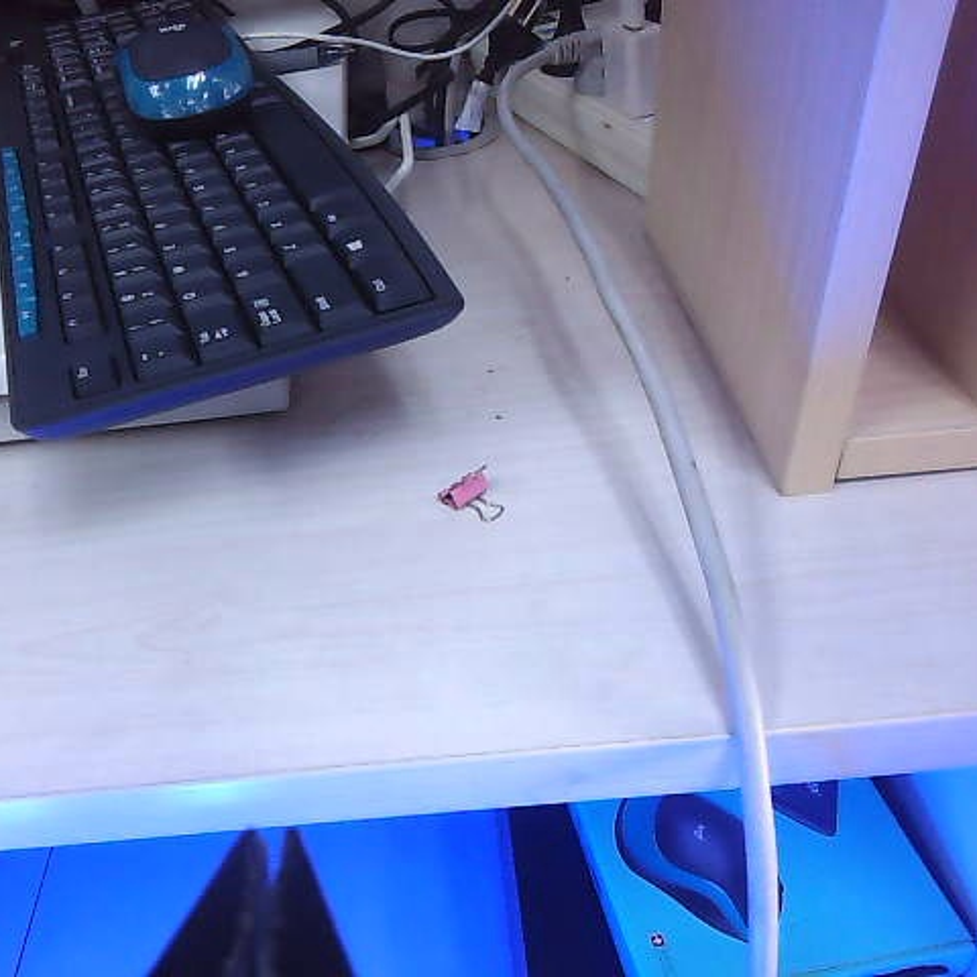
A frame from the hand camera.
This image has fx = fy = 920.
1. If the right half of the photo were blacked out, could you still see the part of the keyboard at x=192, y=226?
yes
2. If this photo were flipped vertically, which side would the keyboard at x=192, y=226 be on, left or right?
left
